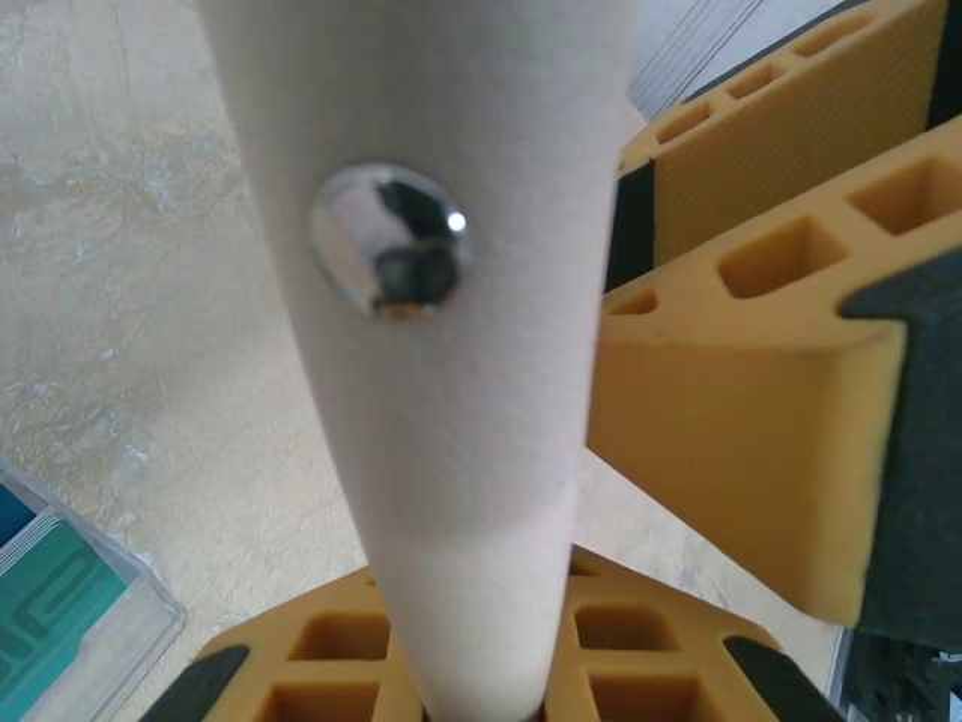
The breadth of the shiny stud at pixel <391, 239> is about 1.1 cm.
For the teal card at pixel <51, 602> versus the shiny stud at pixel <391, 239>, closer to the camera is the shiny stud.
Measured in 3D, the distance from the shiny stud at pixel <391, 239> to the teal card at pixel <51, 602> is 19.8 cm.
